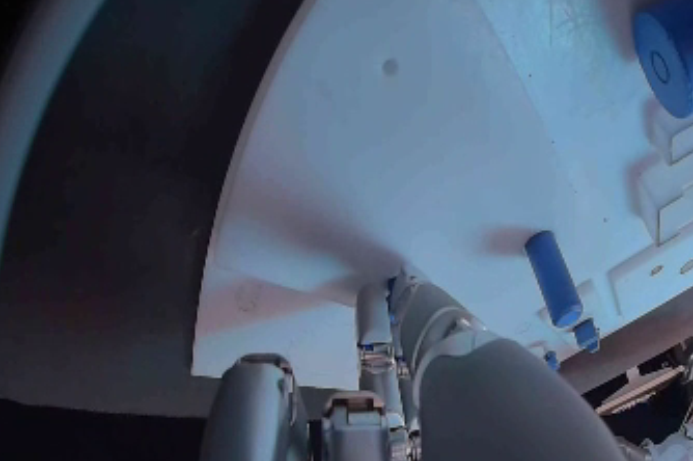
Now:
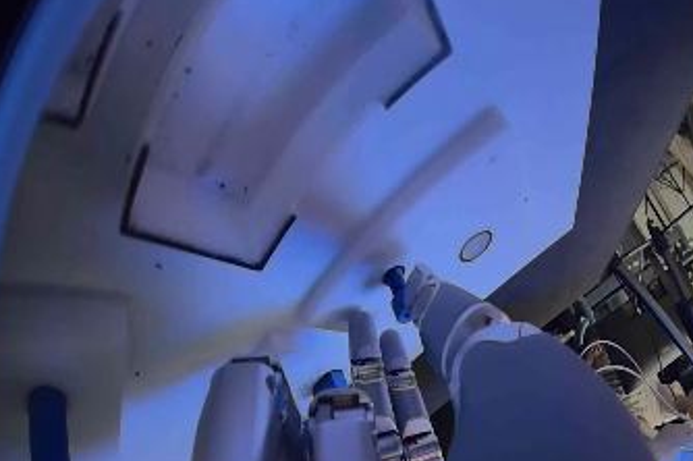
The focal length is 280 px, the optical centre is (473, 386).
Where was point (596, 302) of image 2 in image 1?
out of view
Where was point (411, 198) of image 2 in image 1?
[684, 238]
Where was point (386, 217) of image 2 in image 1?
[672, 243]
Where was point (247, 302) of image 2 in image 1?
[606, 259]
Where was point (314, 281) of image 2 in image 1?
[629, 262]
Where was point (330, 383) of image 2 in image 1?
[589, 330]
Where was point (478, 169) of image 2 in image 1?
out of view
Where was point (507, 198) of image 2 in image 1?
out of view
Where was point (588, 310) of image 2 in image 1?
out of view
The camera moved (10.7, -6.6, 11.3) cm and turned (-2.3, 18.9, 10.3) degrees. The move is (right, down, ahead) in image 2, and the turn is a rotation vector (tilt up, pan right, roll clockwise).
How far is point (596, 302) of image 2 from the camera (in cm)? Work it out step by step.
Same point in image 1: out of view, so can't triangulate
Estimated depth ≈ 130.7 cm
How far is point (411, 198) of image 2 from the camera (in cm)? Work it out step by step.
Same point in image 1: (684, 238)
Lens distortion: too large to triangulate
Estimated depth ≈ 9.8 cm
